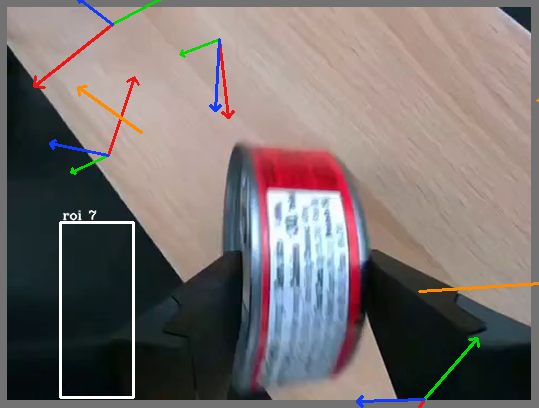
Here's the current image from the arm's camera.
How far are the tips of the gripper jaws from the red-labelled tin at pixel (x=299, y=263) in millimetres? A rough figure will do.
16 mm

